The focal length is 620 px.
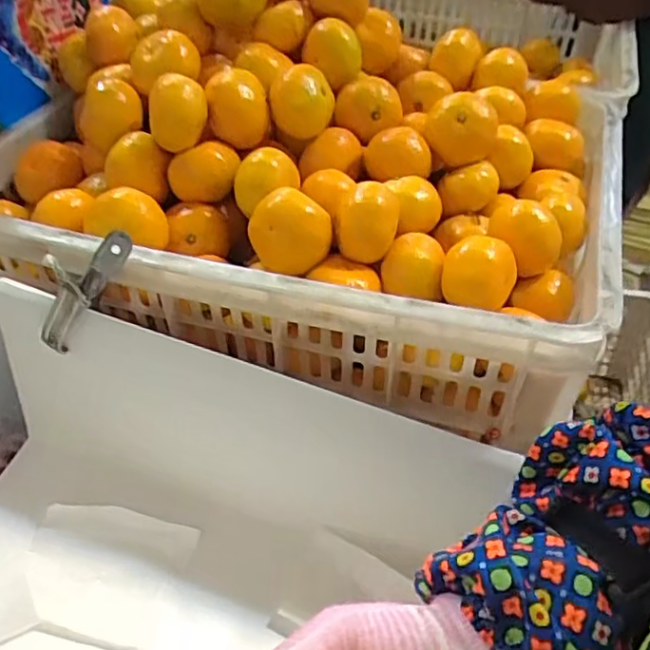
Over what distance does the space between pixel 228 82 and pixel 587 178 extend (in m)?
0.375

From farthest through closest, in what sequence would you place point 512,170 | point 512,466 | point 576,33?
point 576,33 → point 512,170 → point 512,466

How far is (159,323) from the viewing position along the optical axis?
1.775 ft

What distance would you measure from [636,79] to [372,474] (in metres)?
0.558

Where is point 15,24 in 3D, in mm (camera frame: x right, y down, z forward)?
(-297, -288, 590)

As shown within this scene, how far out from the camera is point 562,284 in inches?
20.45

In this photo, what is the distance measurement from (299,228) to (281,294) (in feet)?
0.173

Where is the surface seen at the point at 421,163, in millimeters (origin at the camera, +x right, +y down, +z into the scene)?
(90, -151, 576)

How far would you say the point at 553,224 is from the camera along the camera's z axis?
49.3 centimetres

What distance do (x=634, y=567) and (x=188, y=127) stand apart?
443 millimetres

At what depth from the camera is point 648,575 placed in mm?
295

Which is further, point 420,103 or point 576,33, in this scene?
point 576,33

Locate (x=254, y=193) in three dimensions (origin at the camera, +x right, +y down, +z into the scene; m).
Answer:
(-0.058, -0.109, 0.509)

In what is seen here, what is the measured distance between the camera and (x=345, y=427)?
47.5cm

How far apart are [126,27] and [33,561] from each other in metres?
0.506

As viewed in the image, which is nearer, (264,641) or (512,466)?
(512,466)

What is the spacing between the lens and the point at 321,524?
21.97 inches

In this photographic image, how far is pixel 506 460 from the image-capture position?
44.0 centimetres

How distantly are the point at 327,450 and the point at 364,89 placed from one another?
0.332 meters

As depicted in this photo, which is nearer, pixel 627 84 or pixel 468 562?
pixel 468 562

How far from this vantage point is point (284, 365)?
1.733 feet

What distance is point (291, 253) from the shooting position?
485 millimetres

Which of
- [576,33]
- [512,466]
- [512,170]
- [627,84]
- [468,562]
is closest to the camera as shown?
[468,562]
